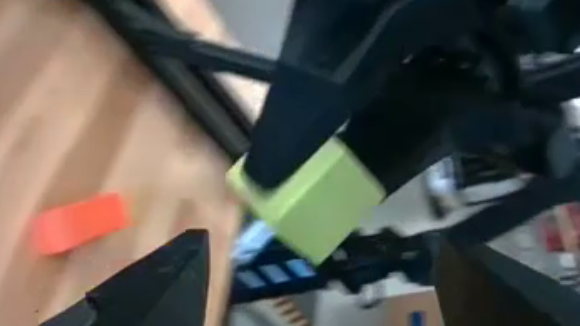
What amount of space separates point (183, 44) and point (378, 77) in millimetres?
397

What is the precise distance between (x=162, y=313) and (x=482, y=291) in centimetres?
5.0

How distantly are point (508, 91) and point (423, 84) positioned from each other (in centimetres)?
2.9

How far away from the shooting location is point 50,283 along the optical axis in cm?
39.1

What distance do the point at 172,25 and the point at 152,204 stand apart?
185 millimetres

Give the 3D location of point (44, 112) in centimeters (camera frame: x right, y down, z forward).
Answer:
(-19.6, -4.0, 42.8)

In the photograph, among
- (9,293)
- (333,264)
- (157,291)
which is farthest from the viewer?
(333,264)

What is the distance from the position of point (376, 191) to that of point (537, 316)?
114 mm

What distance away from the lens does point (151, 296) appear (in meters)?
0.075

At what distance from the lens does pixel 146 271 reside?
8.4 cm

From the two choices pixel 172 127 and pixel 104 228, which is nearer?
pixel 104 228

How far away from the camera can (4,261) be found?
0.363m

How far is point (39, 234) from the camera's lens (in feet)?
1.290

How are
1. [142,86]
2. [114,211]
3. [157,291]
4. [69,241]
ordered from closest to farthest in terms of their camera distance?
[157,291] < [69,241] < [114,211] < [142,86]

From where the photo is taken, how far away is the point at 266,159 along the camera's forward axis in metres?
0.172

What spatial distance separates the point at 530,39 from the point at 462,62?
0.022 meters

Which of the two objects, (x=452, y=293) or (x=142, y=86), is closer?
(x=452, y=293)

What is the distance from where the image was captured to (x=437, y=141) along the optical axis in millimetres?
196

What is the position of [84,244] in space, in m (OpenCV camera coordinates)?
(-0.163, 0.065, 0.426)

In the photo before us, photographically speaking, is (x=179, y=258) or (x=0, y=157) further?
(x=0, y=157)

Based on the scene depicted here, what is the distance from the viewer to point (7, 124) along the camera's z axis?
1.296 feet

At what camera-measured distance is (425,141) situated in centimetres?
19.6

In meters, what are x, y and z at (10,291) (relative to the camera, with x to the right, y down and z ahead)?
(-0.189, 0.087, 0.362)
